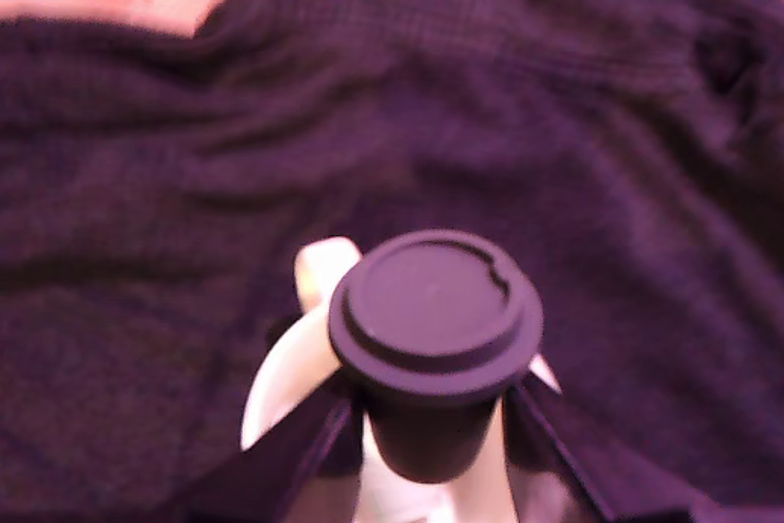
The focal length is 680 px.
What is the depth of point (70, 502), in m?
0.223
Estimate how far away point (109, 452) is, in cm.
23.2
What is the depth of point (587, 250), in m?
0.277
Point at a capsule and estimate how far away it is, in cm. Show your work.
Position in the image: (437, 313)
Edge pixels: (358, 387), (541, 305)
Span in pixels = sqrt((541 - 358)^2 + (387 - 305)^2) = 201 px
Physical span: about 3.4 cm
Depth = focal length * physical span / span in pixels = 680 * 3.4 / 201 = 11.5 cm
